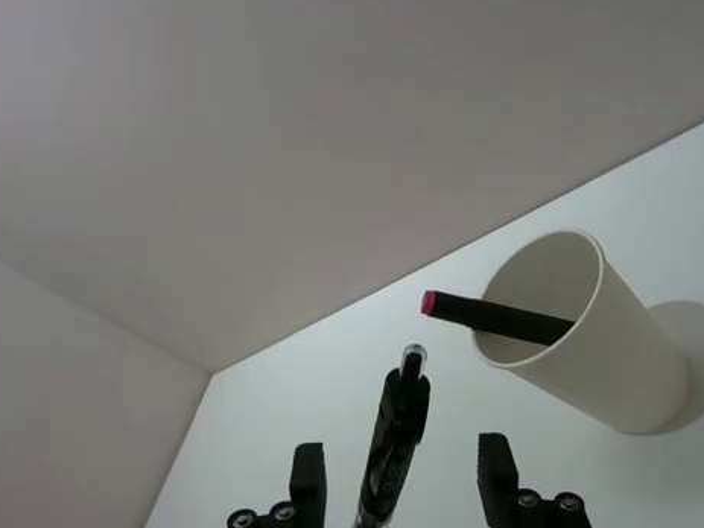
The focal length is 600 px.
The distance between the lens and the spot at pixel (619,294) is 30.6 centimetres.
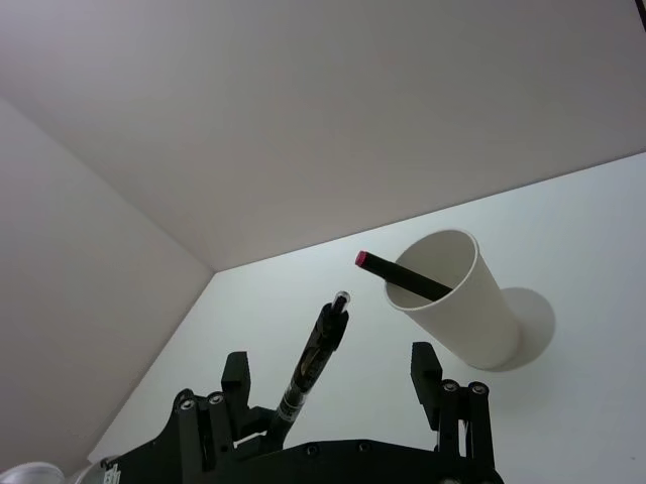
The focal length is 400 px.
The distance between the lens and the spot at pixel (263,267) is 86.8 centimetres.
